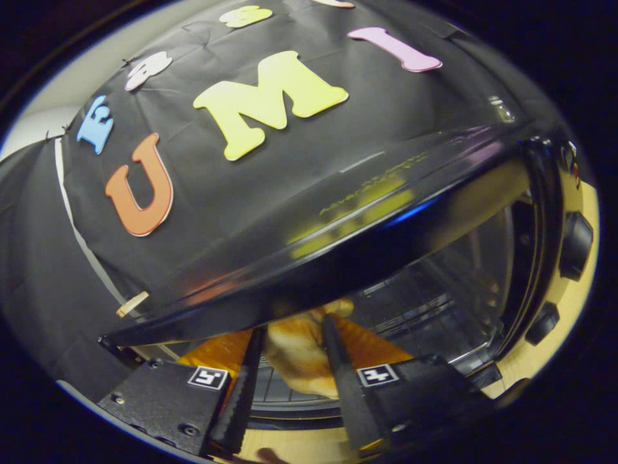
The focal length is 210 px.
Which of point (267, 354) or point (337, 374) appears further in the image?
point (267, 354)

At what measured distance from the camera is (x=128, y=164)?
452mm

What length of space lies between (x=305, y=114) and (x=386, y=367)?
535 millimetres

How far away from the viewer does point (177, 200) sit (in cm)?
48.3

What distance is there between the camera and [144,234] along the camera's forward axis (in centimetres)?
49.9

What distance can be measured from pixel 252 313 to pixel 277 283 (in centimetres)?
2.2

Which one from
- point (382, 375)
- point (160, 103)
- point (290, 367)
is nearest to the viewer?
point (382, 375)

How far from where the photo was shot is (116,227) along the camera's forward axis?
0.49m

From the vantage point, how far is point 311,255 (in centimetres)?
7.0

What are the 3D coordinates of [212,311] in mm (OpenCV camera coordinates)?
(-42, 40, 77)

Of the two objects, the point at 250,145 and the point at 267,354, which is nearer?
the point at 267,354

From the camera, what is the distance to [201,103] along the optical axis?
16.64 inches

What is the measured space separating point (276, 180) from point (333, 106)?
0.859 feet

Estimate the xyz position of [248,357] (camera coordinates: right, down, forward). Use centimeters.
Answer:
(-3.2, 7.9, 9.1)

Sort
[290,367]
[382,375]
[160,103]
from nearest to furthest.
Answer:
[382,375] < [290,367] < [160,103]

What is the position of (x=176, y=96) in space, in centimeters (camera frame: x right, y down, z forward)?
(-39.8, -49.2, 41.0)

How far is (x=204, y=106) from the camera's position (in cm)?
42.6

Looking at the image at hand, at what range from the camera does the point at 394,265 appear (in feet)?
0.23

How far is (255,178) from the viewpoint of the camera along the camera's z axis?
47.1 cm

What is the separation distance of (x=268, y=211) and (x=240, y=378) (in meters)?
0.44

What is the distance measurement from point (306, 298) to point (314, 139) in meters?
0.46

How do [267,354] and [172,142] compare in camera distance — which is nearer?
[267,354]

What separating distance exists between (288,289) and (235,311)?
2.8cm
